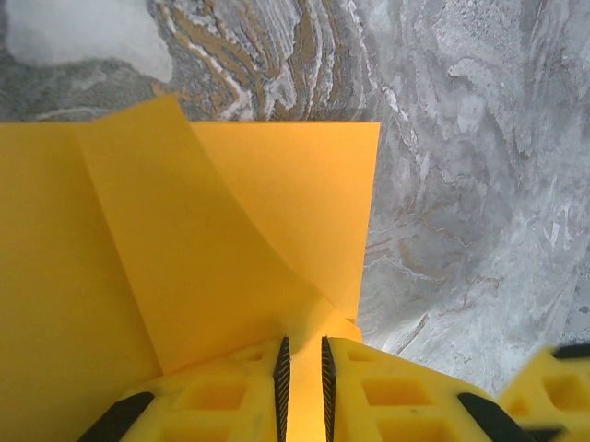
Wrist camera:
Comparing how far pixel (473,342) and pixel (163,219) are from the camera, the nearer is pixel (163,219).
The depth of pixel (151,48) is 2.2 inches.
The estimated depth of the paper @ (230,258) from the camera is 2.9 inches.
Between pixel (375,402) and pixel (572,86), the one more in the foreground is pixel (375,402).
